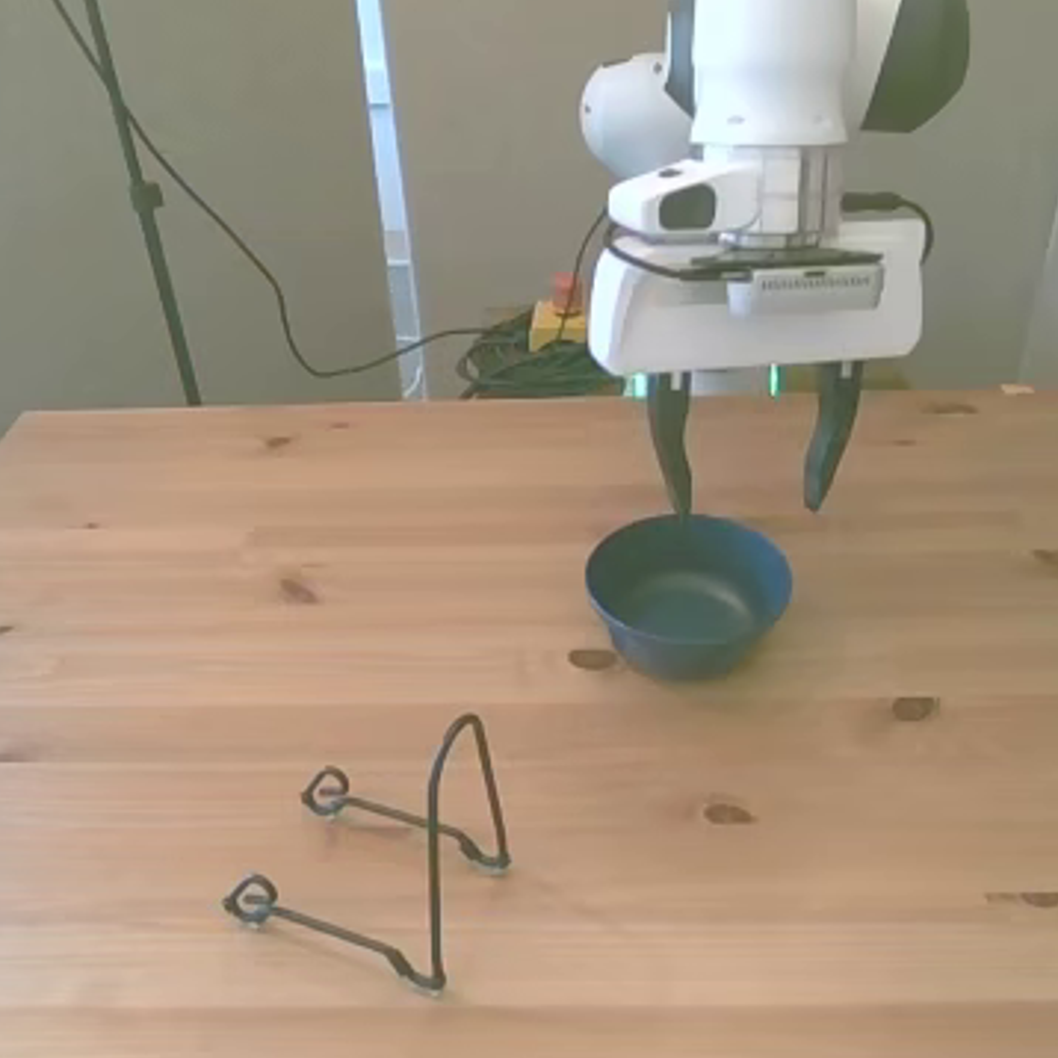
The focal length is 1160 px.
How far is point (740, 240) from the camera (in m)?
0.644
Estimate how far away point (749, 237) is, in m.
0.641
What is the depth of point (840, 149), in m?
0.625
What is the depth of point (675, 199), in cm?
61.4
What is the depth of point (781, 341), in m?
0.669
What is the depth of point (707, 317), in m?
0.655
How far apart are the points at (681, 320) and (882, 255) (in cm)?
12.5
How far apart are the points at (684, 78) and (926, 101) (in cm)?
14.6
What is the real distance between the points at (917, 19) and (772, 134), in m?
0.136
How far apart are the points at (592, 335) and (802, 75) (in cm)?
17.7
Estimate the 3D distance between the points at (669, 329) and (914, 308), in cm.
15.2
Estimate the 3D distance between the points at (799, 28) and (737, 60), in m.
0.034
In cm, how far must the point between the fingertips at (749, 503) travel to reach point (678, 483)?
5.5
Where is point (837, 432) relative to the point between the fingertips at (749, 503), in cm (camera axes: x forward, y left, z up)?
-1.4, -5.1, 4.3
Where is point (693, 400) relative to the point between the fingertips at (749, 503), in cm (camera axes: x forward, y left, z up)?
-4.2, 4.0, 6.1
